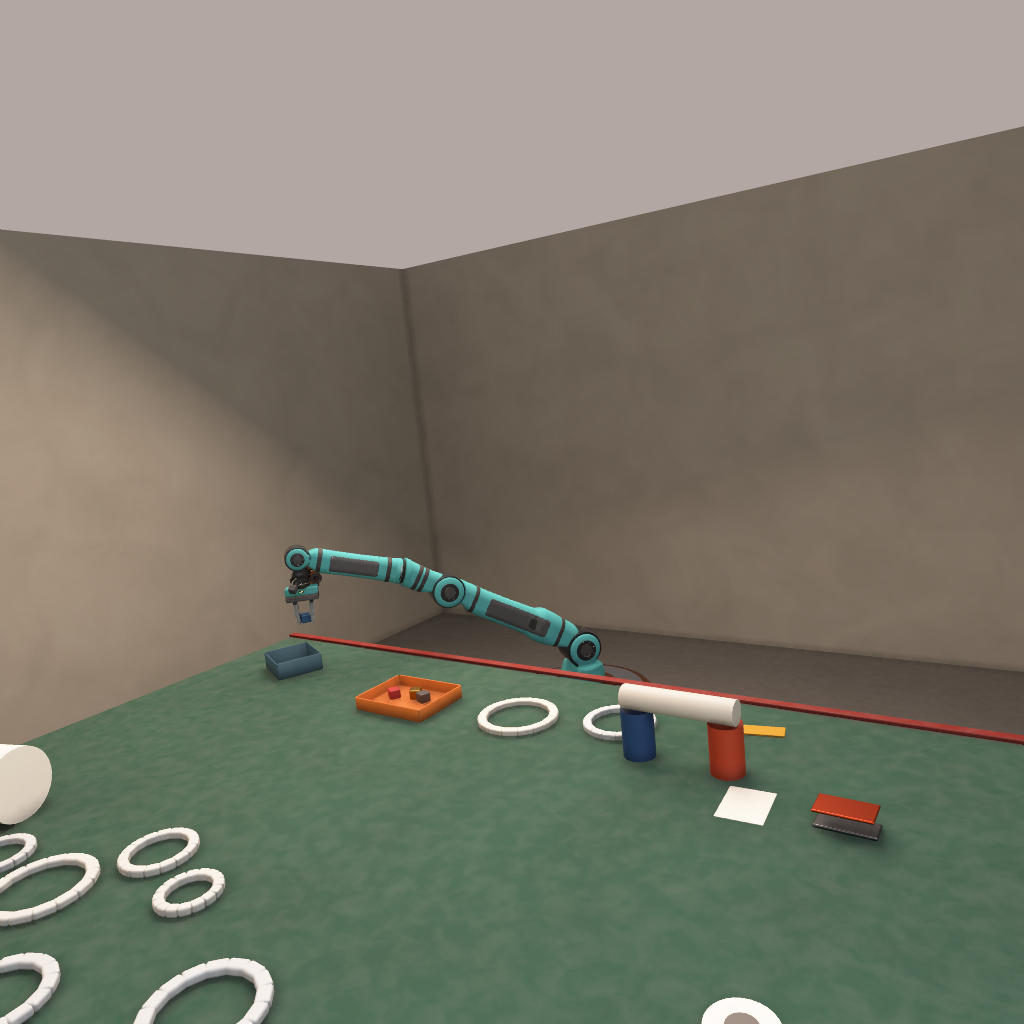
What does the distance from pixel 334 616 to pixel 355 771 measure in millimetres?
3321

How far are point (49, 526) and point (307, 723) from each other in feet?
7.233

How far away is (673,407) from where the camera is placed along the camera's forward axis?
4746mm

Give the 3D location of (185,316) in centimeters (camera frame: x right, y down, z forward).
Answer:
(-179.1, -107.3, 430.5)

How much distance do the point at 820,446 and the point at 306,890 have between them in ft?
12.003

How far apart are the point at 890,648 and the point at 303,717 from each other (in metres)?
3.325

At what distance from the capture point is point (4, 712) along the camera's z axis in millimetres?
3575

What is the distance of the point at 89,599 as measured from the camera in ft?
12.752

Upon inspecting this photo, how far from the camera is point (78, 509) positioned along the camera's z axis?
384.0 centimetres

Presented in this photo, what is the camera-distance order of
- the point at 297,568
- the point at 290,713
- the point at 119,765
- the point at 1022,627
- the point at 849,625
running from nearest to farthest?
1. the point at 119,765
2. the point at 290,713
3. the point at 297,568
4. the point at 1022,627
5. the point at 849,625

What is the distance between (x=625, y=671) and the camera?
3305 millimetres

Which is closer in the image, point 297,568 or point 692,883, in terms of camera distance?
point 692,883

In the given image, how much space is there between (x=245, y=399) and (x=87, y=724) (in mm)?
2536

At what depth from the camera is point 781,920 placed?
1299 millimetres

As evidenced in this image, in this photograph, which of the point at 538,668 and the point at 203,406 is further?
the point at 203,406

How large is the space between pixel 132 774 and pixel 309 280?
12.003 feet

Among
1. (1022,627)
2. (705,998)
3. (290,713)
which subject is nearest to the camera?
(705,998)

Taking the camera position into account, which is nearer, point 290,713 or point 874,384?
point 290,713

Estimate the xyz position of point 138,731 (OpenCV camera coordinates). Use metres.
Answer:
(-1.134, 0.667, 2.383)

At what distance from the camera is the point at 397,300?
18.653ft

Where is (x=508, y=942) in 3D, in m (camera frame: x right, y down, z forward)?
(-0.006, 0.720, 1.312)

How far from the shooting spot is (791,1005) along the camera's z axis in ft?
3.692

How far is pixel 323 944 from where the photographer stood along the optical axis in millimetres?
1353
